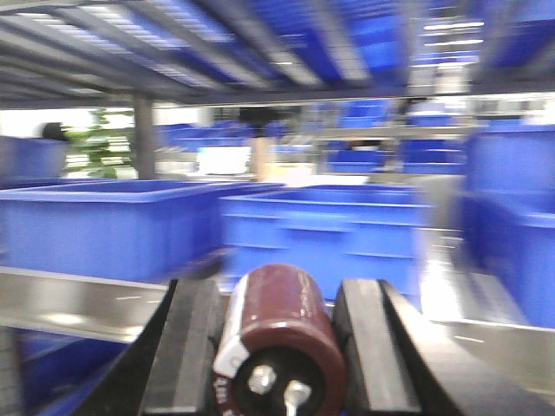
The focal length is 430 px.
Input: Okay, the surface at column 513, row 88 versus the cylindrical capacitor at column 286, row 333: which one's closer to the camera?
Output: The cylindrical capacitor at column 286, row 333 is nearer.
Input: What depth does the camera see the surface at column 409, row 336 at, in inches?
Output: I'd estimate 3.5 in.
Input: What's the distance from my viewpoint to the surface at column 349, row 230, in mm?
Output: 628 mm.
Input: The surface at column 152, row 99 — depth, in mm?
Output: Estimated at 1433 mm.
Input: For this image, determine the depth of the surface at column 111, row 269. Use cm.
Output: 73.6 cm or so.
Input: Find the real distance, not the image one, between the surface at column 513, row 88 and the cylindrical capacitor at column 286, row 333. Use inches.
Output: About 50.0 in, straight-line.
